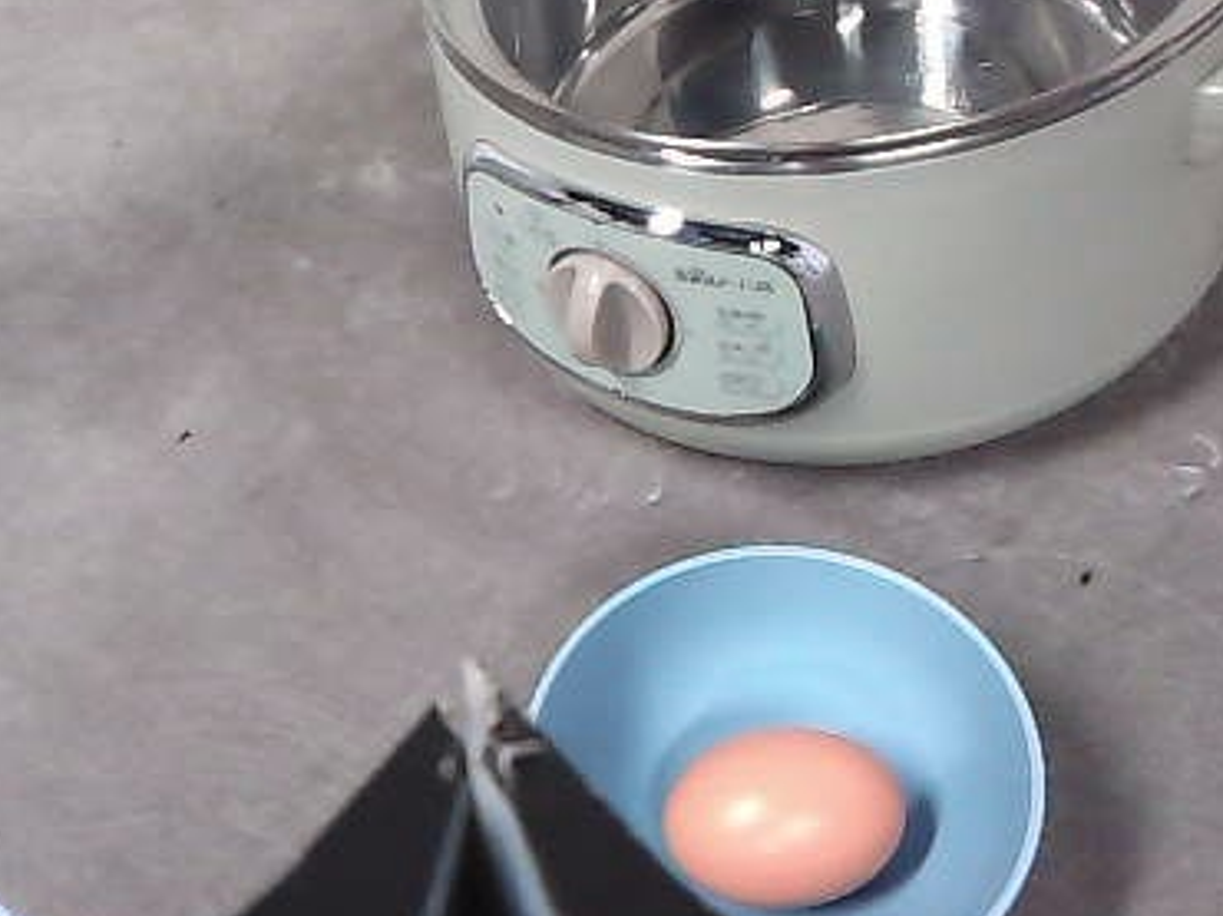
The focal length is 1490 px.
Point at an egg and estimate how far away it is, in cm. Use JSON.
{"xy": [781, 815], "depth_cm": 36.1}
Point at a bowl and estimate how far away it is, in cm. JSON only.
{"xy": [946, 659], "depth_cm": 37.0}
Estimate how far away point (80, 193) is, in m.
0.64
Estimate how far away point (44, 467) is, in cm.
53.8
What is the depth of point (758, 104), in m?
0.53
